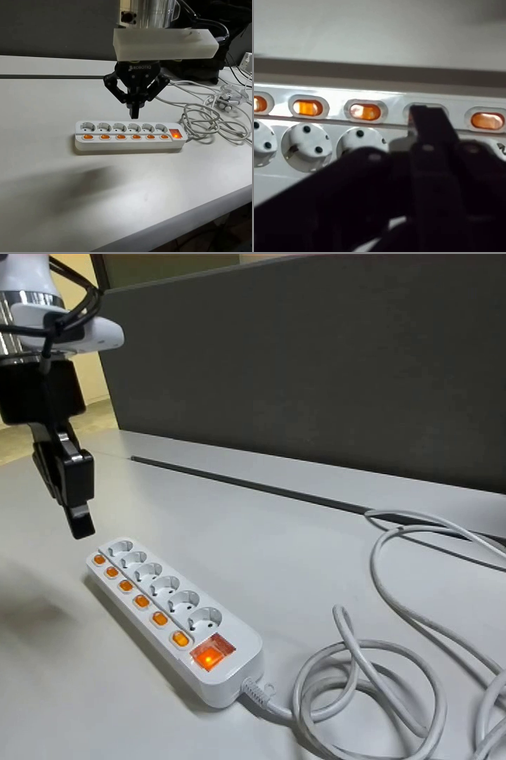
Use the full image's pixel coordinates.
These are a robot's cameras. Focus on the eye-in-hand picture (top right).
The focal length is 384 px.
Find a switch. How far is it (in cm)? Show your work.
Location: (488, 120)
Opposite edges: (470, 121), (504, 121)
Apparent span = 504 − 470 = 34 px
Actual span ≈ 2.2 cm
Distance = focal length × actual span ÷ apparent span = 384 × 2.2 ÷ 34 = 24.8 cm
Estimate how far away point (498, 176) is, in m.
0.106
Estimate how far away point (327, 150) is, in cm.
29.2
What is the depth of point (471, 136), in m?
0.260
